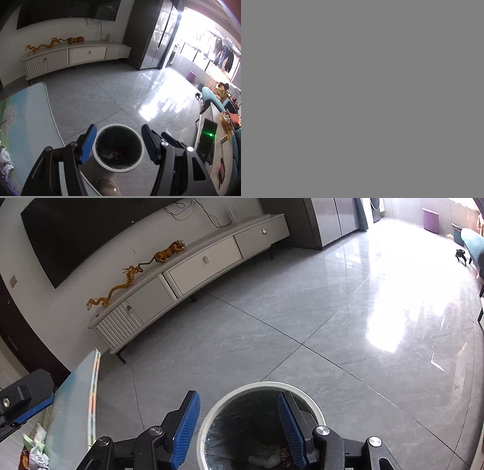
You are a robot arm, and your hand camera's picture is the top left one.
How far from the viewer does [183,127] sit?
0.940 metres

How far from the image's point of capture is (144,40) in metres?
1.358

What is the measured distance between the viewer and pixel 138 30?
1332 millimetres

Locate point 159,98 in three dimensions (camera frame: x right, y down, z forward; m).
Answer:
(0.576, -0.048, 1.247)

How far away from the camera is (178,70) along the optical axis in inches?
119.35

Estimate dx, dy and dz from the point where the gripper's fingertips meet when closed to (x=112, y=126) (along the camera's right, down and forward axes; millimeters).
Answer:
(-33, 90, 331)

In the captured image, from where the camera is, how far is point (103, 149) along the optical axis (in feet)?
1.682

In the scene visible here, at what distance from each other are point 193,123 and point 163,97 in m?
0.662

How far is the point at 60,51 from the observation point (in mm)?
829

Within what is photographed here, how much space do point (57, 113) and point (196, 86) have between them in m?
4.129

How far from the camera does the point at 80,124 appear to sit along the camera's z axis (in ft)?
2.267

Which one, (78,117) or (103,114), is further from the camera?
(103,114)

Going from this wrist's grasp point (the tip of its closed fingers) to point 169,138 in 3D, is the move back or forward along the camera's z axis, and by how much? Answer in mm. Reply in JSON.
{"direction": "forward", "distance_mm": 79}

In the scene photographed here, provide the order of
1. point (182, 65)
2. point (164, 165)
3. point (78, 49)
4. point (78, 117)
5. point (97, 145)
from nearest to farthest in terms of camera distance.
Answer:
point (164, 165) → point (97, 145) → point (78, 117) → point (78, 49) → point (182, 65)

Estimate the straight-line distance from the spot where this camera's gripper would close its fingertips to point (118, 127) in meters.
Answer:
0.357

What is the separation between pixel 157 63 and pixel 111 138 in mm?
2177

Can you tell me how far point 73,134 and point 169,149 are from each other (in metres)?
0.705

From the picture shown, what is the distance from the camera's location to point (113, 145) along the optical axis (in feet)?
1.808

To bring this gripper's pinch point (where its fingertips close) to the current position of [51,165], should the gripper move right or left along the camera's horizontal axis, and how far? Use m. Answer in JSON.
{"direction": "left", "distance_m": 0.053}

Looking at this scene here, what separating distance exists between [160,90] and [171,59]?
6.836ft

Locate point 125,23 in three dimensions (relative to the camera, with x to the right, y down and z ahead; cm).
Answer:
(13.9, -159.4, 139.7)

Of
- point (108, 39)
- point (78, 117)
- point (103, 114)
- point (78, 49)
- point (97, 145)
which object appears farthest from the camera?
point (108, 39)

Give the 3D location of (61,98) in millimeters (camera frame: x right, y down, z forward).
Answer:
(-592, -38, 818)

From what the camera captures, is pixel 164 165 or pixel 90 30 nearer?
pixel 164 165

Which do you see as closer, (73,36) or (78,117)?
(78,117)

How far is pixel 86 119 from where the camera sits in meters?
0.740

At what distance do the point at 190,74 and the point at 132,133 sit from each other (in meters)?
3.462
